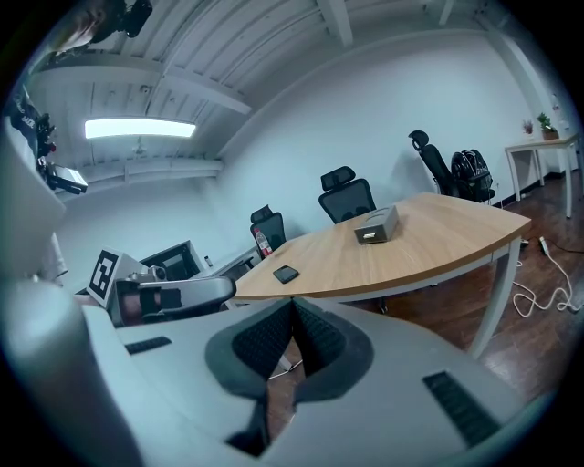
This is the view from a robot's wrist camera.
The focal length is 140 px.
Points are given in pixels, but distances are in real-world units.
Query: Estimate the distance that separates pixel [383, 184] and pixel [346, 117].
Result: Close to 0.97 m.
Query: Which is the closer of the two, pixel [380, 122] or the box @ [376, 225]?
Result: The box @ [376, 225], by the look of it.
Query: Tell me the distance from the camera to pixel [287, 183].
Result: The depth is 1.97 m.
Query: Which is further into the scene, pixel [181, 253] or pixel [336, 107]?
Result: Pixel [181, 253] is farther.
Query: Depth estimate for pixel [192, 259], please.
Result: Somewhere near 2.24 m.
Query: depth of pixel [346, 117]
Result: It's 1.37 m away.
Query: Tell me how far it is between pixel [192, 259] and the box @ [376, 225].
Result: My estimate is 2.88 m.
